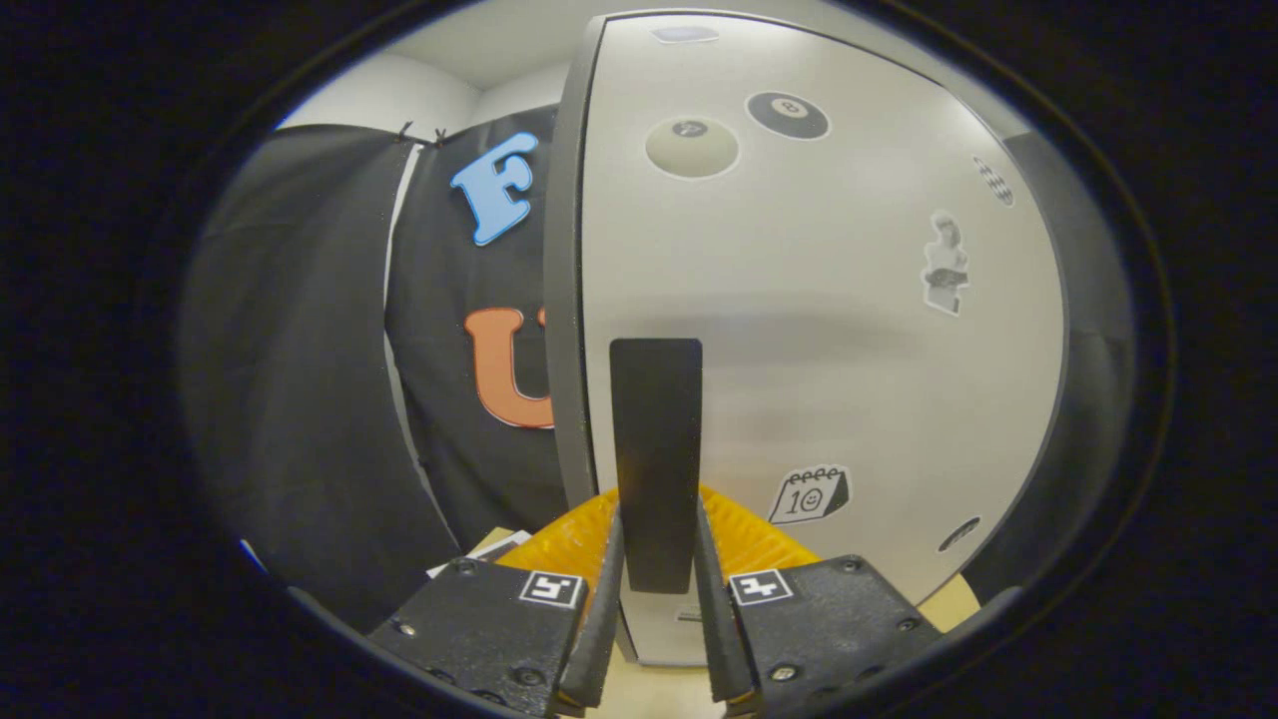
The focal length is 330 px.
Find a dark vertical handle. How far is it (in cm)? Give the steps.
Location: (654, 362)
Edge pixels: (617, 465), (698, 465)
Size in the image = 698 − 617 = 81 px
Physical size ≈ 2.8 cm
Depth = focal length × physical size ÷ size in the image = 330 × 2.8 ÷ 81 = 11.4 cm
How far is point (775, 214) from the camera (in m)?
0.13
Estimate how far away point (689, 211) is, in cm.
13.5
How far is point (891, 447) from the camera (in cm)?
13.3
